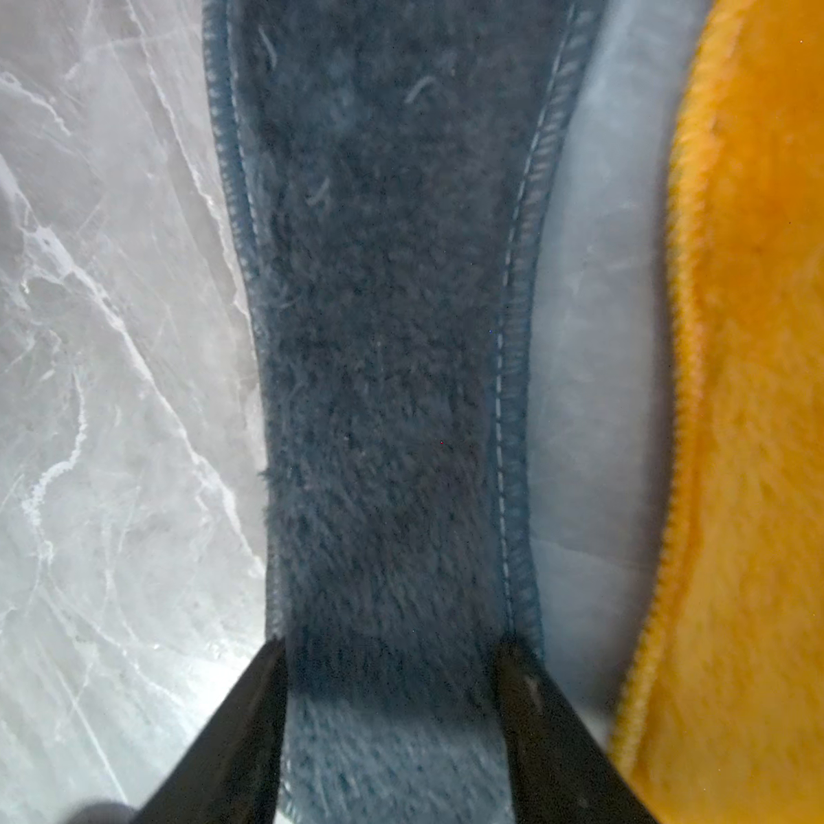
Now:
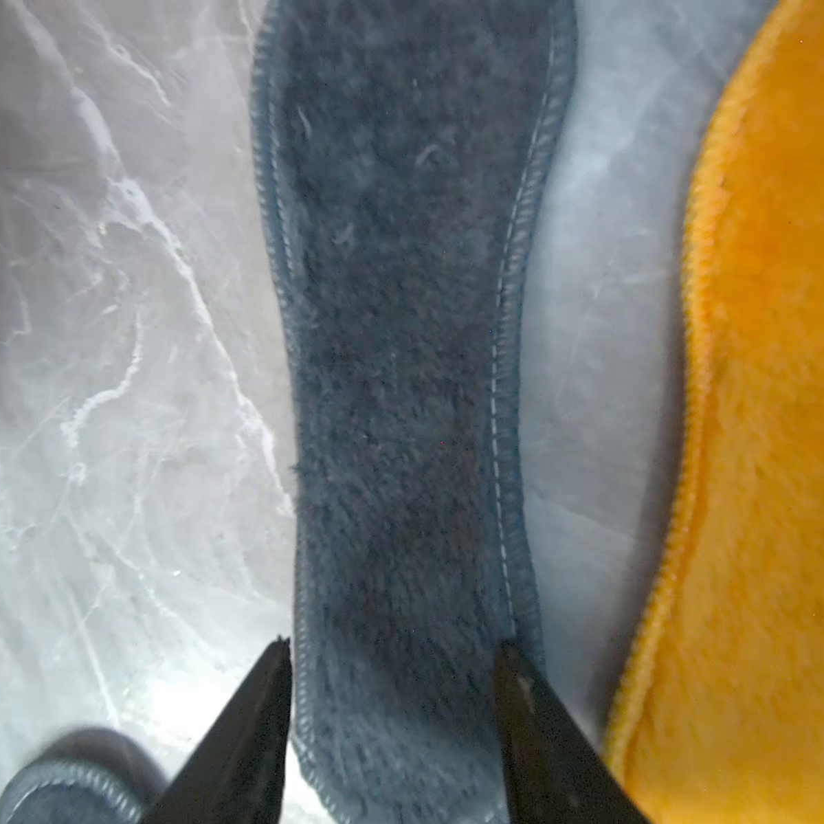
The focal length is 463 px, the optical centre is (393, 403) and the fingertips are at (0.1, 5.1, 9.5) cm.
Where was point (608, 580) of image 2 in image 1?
[617, 621]
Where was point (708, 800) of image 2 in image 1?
out of view
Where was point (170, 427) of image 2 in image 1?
[128, 496]
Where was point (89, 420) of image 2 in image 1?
[47, 495]
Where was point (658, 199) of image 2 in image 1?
[634, 158]
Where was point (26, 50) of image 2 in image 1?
out of view
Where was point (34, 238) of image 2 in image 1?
out of view
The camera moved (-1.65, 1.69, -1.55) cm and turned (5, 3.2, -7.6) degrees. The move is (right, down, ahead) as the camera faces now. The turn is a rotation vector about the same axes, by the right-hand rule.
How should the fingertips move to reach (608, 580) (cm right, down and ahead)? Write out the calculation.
Match in image 1: (617, 621)
Lens distortion: small
With the camera's turn undone = (617, 621) rotated by (-5, -3.2, 7.6) degrees = (562, 694)
Disparity in y = 694 - 580 = 114 px
Pixels from centre = 694 - 403 = 291 px
Depth = (focal length * move down - pixels from centre * move ahead) / disparity = (463 * 1.69 - 291 * (-1.55)) / 114 = (782.47 - (-451.05)) / 114 = 1233.52 / 114 = 10.8 cm
Right of the camera ≈ 5.0 cm
Down from the camera ≈ 3.9 cm
Offset = (right, down, depth) - fingertips = (5.0, 3.9, 10.8) - (0.1, 5.1, 9.5) = (4.9, -1.2, 1.3) cm
Is that point where the fingertips would close? no
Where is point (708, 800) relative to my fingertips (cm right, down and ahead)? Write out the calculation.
Match in image 1: out of view, so can't triangulate
Depth by eye ≈ 9.8 cm
Right of the camera ≈ 6.7 cm
Down from the camera ≈ 7.9 cm
Offset = (right, down, depth) - fingertips = (6.7, 7.9, 9.8) - (0.1, 5.1, 9.5) = (6.6, 2.8, 0.3) cm
Is that point where the fingertips would close? no
